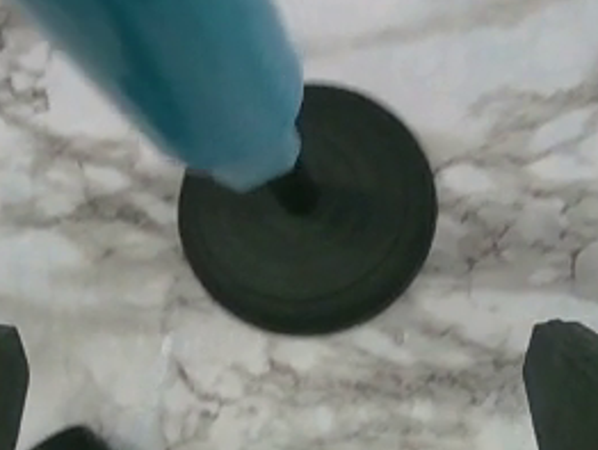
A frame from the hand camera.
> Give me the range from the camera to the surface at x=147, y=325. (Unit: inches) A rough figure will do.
About 15 inches.
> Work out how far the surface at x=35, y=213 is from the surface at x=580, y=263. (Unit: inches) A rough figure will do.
About 9 inches.
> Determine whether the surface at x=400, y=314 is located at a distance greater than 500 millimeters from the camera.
No.
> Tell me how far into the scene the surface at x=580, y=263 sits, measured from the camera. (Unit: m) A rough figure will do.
About 0.36 meters.
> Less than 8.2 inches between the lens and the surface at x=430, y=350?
No.
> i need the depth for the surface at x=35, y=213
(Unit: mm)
About 409 millimeters.
